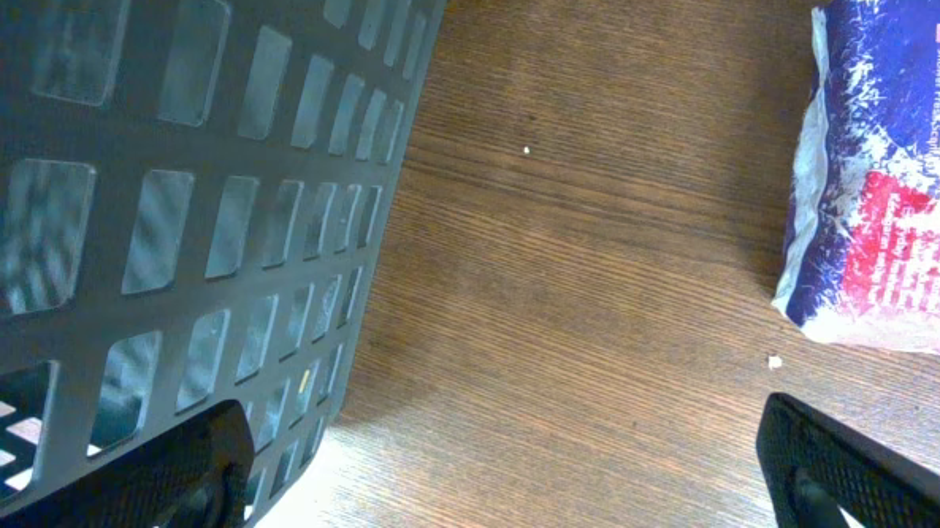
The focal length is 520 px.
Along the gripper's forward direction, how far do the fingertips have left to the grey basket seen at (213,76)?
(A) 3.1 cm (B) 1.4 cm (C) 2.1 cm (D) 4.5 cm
D
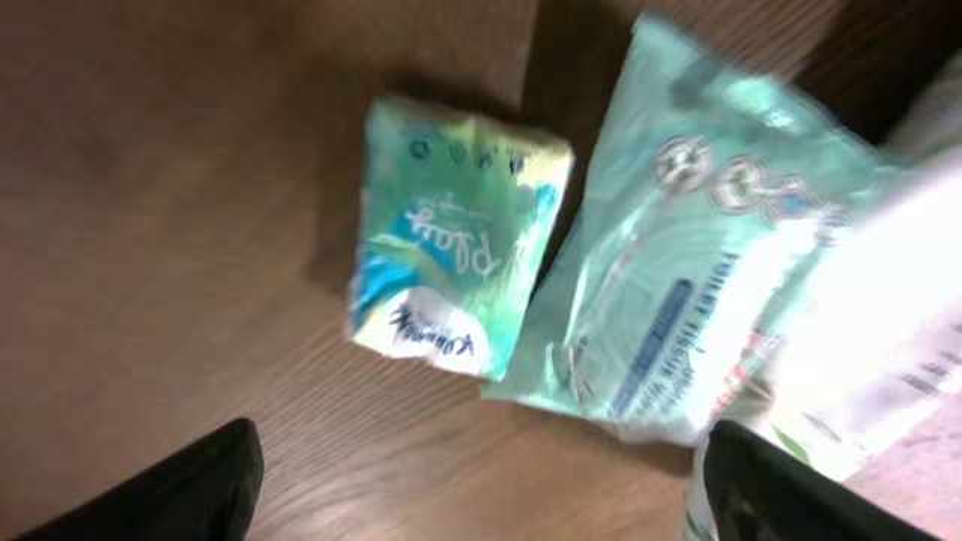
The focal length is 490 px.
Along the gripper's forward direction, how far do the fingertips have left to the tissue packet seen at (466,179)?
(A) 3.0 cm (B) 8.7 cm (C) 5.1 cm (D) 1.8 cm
C
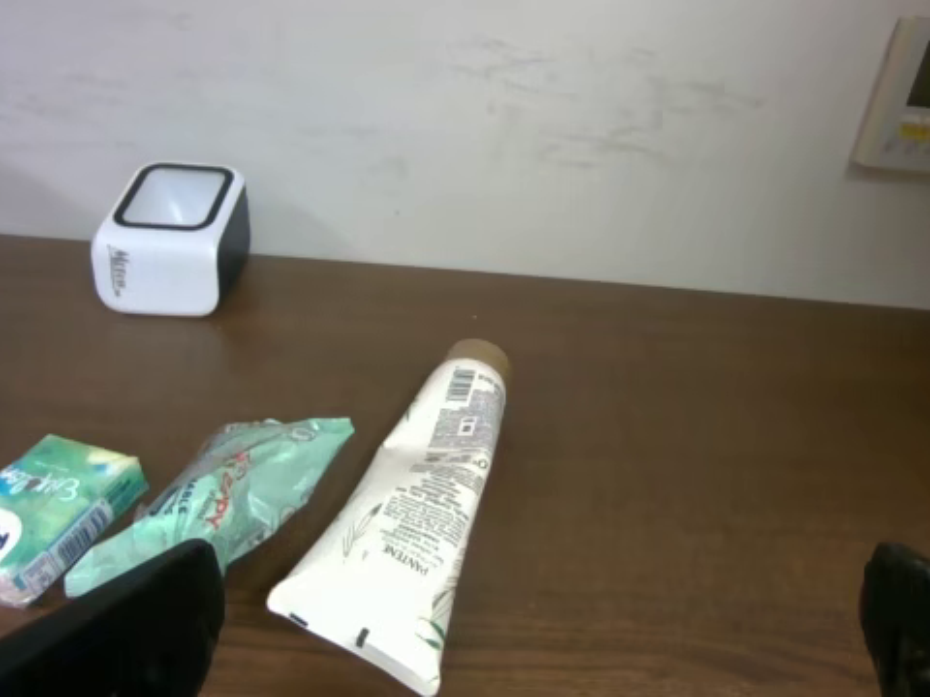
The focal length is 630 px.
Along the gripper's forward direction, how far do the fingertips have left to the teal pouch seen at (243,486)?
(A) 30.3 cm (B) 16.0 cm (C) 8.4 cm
B
